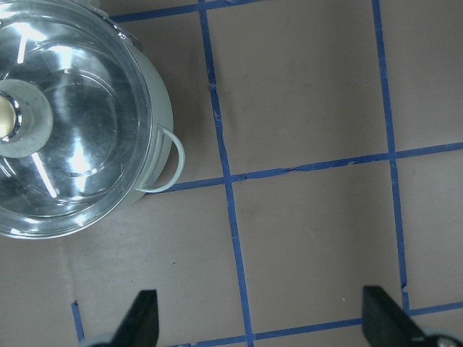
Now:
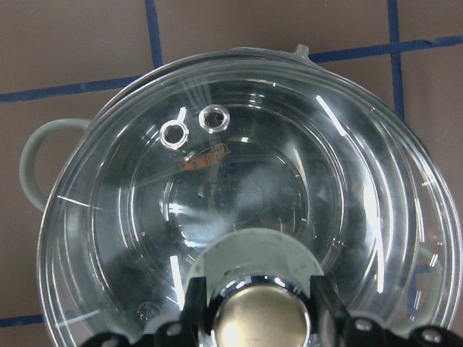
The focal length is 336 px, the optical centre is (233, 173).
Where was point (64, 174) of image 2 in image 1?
out of view
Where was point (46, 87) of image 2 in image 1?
out of view
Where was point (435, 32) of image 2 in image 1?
out of view
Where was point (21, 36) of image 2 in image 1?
out of view
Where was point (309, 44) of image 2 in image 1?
[136, 5]
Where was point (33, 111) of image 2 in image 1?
out of view
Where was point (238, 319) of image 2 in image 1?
out of view
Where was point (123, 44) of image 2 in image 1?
out of view
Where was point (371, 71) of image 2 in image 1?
[184, 25]
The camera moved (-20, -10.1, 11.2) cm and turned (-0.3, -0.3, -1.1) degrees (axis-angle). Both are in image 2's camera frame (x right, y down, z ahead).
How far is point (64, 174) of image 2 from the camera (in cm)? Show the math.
Same point in image 1: out of view, so can't triangulate
Depth by eye ~ 19.2 cm
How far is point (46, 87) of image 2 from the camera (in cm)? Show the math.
Same point in image 1: out of view, so can't triangulate
Depth by eye ~ 34.2 cm
